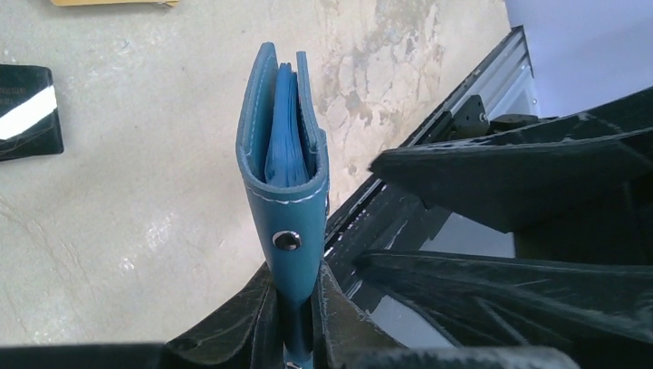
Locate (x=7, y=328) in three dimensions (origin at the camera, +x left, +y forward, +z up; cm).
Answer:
(21.1, 24.7, -9.5)

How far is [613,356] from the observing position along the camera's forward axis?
0.351 feet

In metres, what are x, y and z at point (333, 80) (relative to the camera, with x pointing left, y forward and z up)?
(-0.007, 0.424, 0.111)

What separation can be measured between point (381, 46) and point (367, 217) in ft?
0.670

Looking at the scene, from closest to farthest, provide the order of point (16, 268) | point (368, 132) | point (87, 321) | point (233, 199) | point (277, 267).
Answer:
point (277, 267)
point (16, 268)
point (87, 321)
point (233, 199)
point (368, 132)

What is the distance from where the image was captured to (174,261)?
1.046 ft

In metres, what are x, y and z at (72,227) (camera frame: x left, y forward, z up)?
(0.180, 0.269, -0.031)

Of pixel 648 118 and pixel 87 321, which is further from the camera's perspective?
pixel 87 321

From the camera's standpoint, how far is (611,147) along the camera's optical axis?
4.91 inches

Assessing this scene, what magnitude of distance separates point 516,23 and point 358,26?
1.322 ft

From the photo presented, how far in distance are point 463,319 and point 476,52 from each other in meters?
0.572

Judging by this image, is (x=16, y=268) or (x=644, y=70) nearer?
(x=16, y=268)

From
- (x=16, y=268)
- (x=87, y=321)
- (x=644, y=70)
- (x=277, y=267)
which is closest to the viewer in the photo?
(x=277, y=267)

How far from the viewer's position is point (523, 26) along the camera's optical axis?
69.0 cm

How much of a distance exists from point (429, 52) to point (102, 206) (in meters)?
0.439

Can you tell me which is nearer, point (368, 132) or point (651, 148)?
point (651, 148)

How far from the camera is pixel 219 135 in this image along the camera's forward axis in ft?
1.114

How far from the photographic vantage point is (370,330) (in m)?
0.078

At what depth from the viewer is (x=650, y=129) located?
0.398ft

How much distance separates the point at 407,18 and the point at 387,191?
0.219m

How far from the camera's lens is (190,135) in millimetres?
323

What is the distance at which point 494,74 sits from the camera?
0.642m

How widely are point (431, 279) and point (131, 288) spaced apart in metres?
0.262
